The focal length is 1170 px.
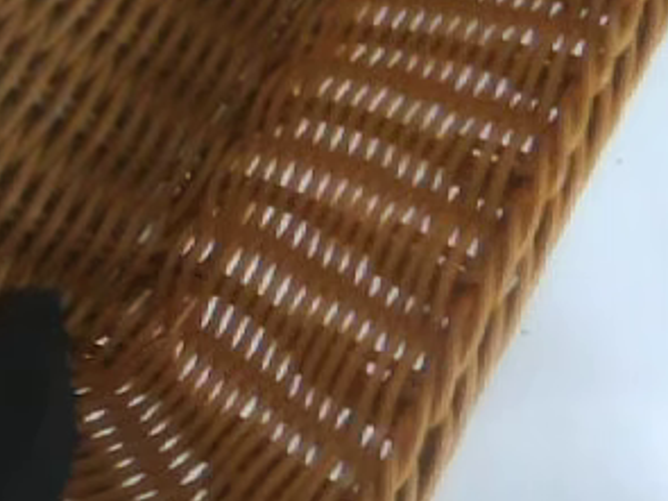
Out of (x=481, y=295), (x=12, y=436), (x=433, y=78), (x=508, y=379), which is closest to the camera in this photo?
(x=12, y=436)

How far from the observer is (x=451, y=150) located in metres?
0.246

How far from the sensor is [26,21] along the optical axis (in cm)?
24.7

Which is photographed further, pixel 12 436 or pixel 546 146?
pixel 546 146

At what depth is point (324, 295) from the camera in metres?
0.252

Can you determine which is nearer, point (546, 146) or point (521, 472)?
point (546, 146)

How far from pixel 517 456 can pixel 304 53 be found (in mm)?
171

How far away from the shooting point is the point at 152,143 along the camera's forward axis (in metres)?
0.271

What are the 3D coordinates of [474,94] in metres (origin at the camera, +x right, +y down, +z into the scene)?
(0.030, -0.034, 0.249)

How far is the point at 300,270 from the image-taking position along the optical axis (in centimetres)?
26.0

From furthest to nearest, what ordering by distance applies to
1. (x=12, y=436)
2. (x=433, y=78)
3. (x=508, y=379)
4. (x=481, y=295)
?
1. (x=508, y=379)
2. (x=433, y=78)
3. (x=481, y=295)
4. (x=12, y=436)

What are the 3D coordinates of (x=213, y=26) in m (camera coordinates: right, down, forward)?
(-0.028, -0.052, 0.272)

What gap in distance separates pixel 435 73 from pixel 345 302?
0.181 feet

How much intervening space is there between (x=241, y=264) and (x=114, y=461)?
183 millimetres

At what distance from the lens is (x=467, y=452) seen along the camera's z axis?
1.237 ft

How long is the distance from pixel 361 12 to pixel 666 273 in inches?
7.42

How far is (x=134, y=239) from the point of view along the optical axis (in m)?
0.275

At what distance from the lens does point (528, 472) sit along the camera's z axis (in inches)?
15.48

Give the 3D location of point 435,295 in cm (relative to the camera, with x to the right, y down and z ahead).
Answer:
(2.0, 0.9, 23.2)

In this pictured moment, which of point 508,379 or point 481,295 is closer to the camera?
point 481,295

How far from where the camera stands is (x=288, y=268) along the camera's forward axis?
26.2 cm

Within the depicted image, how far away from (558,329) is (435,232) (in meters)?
0.162

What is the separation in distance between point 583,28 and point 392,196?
0.054 meters
